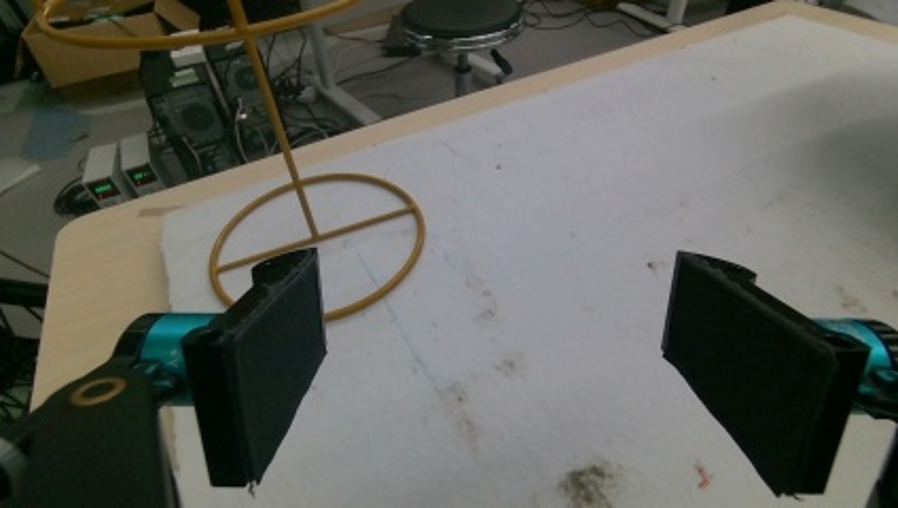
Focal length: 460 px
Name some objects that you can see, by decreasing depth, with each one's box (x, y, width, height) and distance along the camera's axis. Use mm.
cardboard box: [21, 0, 178, 89]; 1895 mm
white power supply: [119, 133, 46, 64]; 1384 mm
white power supply: [83, 144, 48, 63]; 1341 mm

